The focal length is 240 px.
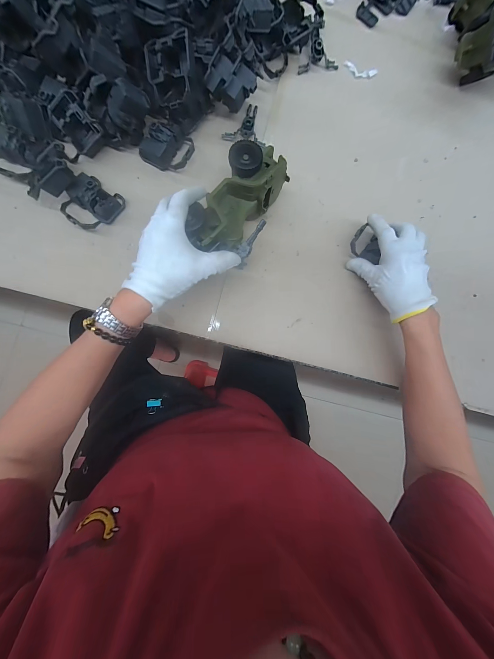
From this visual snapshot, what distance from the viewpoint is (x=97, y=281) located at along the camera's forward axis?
0.360 metres

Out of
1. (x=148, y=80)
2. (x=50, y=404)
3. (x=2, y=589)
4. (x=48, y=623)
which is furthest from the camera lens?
(x=148, y=80)

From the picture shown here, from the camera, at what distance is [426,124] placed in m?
0.425

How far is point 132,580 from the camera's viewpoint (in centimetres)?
14.3

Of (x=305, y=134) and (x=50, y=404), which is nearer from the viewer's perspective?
(x=50, y=404)

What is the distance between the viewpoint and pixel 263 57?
14.94 inches

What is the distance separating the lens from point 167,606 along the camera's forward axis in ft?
0.442

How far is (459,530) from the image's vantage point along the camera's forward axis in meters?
0.216

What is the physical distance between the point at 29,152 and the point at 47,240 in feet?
0.409

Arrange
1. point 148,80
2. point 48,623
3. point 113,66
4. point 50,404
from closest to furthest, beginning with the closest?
point 48,623, point 50,404, point 113,66, point 148,80

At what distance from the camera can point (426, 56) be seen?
0.430 meters

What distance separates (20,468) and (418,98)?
79.4 cm

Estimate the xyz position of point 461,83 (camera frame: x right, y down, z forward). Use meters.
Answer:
(0.393, -0.452, 0.432)

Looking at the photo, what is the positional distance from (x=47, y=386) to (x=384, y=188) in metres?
0.566

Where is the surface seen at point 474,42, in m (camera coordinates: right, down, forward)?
(0.365, -0.460, 0.378)

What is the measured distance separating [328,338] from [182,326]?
0.755 ft

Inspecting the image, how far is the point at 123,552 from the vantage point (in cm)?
15.8

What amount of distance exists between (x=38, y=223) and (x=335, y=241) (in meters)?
0.461

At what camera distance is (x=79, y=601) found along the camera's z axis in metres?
0.131

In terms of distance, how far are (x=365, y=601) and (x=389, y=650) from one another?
0.067ft

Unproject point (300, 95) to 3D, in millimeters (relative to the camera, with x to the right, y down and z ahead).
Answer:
(92, -406, 408)

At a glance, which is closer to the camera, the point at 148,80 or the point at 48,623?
the point at 48,623

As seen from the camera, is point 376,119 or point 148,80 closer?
point 148,80
